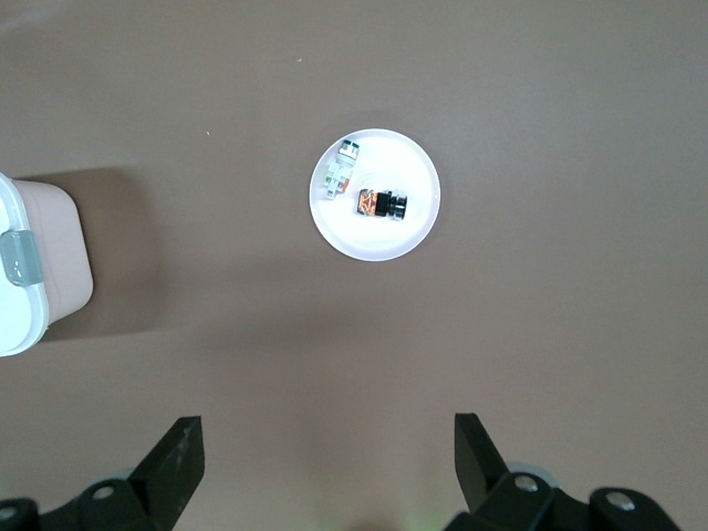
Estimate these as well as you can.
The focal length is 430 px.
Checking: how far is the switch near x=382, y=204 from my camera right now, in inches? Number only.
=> 23.4
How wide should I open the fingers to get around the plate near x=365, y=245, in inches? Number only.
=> 7.3
